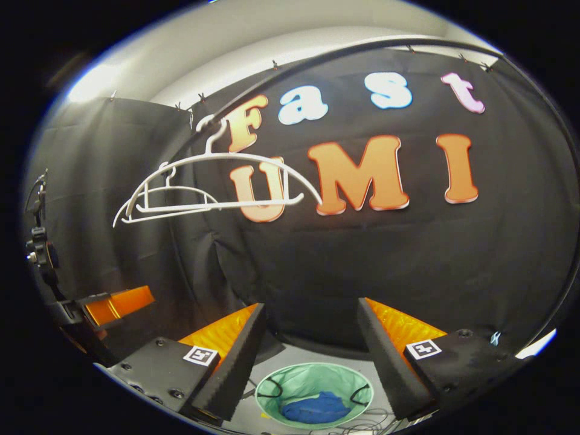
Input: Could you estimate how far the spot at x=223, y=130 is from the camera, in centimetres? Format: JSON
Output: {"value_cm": 31.8}
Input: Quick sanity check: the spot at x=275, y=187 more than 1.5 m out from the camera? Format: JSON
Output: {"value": false}
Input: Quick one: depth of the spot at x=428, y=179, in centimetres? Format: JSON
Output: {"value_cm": 59.1}
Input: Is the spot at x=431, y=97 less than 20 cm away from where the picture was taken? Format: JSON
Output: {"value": false}
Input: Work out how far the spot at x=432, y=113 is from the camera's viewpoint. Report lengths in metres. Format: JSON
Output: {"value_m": 0.535}
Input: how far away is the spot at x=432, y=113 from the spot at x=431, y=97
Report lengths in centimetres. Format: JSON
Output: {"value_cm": 11.3}
